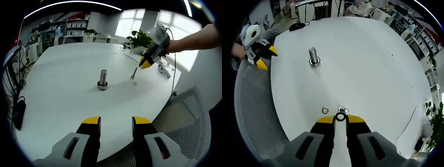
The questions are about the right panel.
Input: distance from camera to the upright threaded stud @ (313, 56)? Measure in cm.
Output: Roughly 19.3 centimetres
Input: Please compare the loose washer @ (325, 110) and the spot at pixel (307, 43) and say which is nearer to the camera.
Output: The loose washer @ (325, 110)
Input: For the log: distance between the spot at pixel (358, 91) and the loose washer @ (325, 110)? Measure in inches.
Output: Roughly 4.4 inches
